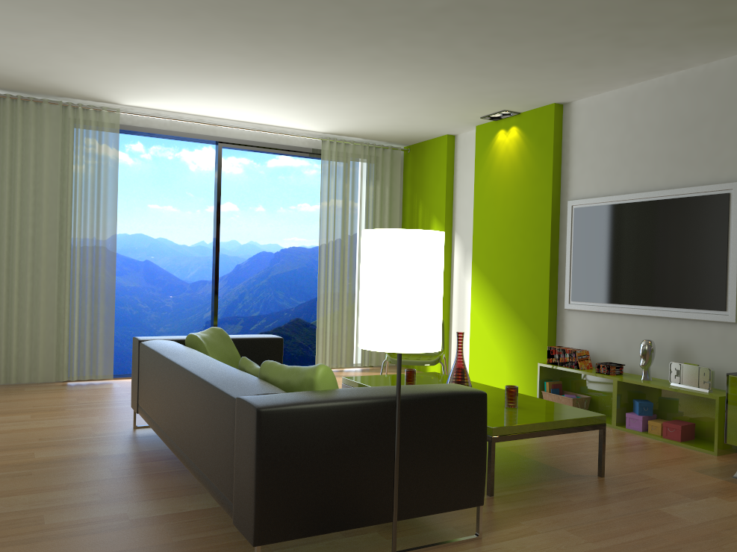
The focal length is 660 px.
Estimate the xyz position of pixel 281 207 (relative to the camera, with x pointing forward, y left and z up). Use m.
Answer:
(13.31, 1.76, 1.39)

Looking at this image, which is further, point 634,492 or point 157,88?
point 157,88

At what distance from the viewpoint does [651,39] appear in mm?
4217

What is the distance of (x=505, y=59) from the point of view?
467 cm

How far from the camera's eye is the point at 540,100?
572cm

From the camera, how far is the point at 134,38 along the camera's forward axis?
4.45 m

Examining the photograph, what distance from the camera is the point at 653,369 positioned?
496 cm

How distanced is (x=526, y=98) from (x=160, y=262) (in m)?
8.87

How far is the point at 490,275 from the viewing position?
255 inches

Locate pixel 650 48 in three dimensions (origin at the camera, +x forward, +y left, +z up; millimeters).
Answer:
(4381, -1864, 1501)

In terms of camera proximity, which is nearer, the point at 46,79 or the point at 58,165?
the point at 46,79

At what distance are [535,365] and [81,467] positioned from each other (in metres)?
3.84

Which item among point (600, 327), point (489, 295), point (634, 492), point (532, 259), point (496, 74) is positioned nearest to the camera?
point (634, 492)

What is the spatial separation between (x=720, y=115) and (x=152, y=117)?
4914 mm

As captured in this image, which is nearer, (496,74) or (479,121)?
(496,74)

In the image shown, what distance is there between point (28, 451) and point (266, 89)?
334 centimetres

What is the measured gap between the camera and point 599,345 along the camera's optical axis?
17.8ft

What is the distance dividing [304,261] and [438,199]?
641cm

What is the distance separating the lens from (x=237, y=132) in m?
6.98

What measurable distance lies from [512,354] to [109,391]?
3645 mm

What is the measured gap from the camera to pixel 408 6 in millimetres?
3796

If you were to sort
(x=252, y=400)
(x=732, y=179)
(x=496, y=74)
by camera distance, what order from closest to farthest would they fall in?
(x=252, y=400)
(x=732, y=179)
(x=496, y=74)

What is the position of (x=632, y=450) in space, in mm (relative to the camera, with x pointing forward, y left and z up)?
(4275, -1702, -1131)
